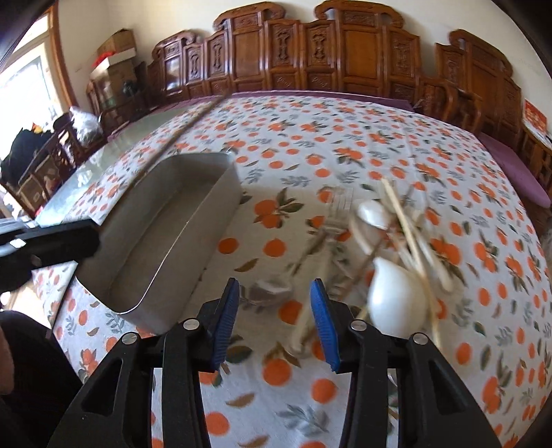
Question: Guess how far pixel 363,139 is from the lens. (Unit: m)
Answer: I'd estimate 0.338 metres.

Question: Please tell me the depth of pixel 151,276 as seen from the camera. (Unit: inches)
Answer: 7.8 inches from the camera.

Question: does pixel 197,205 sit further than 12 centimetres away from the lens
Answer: Yes.

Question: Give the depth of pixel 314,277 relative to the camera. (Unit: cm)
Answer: 18.2 centimetres, roughly.

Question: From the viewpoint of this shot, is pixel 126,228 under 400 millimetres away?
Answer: Yes.

